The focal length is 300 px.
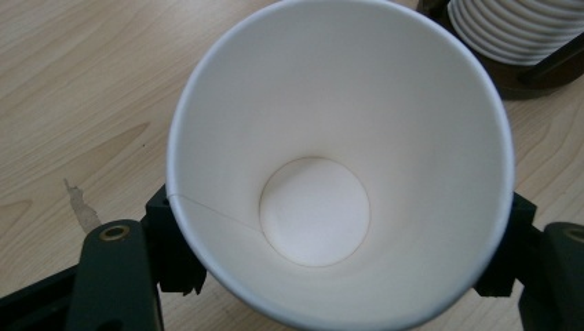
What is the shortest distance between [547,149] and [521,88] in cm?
3.8

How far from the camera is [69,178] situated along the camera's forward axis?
0.160 m

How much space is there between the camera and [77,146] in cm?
16.6

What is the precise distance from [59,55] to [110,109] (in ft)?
0.177

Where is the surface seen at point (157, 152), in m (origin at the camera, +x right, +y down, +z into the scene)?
(-0.075, -0.007, 0.166)

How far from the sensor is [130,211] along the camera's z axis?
155 millimetres

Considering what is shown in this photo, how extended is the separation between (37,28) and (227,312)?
8.37 inches

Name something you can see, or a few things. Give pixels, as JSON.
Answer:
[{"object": "cup", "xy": [338, 166]}]

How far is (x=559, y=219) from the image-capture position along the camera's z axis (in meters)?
0.158

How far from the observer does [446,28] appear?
0.181 metres

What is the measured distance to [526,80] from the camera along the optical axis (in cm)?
16.7

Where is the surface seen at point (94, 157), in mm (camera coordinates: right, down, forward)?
(-109, -4, 164)

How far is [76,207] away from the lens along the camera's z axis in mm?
155

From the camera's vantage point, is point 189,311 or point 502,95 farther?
point 502,95

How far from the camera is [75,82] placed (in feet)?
0.588

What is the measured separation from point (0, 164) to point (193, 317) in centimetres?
13.5

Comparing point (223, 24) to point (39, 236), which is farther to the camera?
point (223, 24)
